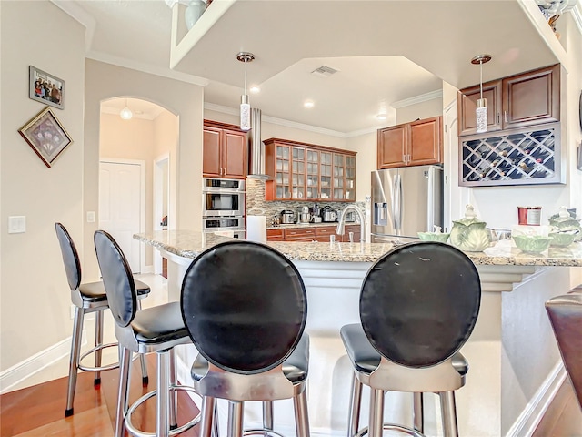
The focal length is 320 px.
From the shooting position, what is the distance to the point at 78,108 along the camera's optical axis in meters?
2.76

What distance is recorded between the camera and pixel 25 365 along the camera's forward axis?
2258mm

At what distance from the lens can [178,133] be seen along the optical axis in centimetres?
400

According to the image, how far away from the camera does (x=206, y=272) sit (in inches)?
34.5

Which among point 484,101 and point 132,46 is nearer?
point 484,101

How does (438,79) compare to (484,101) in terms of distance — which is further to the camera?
(438,79)

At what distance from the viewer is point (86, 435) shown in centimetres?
167

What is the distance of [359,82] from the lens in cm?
418

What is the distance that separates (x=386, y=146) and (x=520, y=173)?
214 centimetres

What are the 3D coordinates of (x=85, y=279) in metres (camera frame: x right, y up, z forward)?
(-2.34, -0.70, 3.62)

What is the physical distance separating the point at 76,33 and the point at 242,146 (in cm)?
258

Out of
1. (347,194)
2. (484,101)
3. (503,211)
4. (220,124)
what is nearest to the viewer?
(484,101)

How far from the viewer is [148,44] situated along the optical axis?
324 cm

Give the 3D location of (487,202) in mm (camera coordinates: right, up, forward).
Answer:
(1844, 149, 2990)

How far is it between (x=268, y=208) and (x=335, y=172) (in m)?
1.60

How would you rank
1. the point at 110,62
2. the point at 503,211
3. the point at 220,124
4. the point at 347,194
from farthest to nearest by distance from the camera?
the point at 347,194 → the point at 220,124 → the point at 110,62 → the point at 503,211

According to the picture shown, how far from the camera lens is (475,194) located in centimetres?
309

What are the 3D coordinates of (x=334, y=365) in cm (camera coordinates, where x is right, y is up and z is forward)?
(20, -69, 149)

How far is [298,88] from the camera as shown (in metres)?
4.41

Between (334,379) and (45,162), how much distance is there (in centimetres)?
256

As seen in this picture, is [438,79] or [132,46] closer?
[132,46]

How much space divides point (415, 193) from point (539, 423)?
265 cm

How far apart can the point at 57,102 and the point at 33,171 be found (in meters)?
0.61
